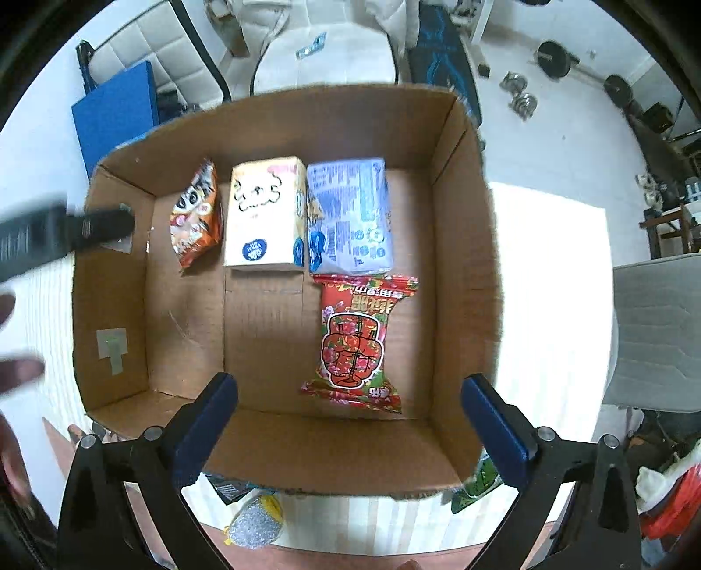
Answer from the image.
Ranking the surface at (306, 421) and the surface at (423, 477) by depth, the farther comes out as the surface at (306, 421).
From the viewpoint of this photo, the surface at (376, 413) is 226mm away.
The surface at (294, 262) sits 199mm from the camera.
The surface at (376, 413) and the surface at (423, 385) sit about 49mm from each other.
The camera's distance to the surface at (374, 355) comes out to 191mm.
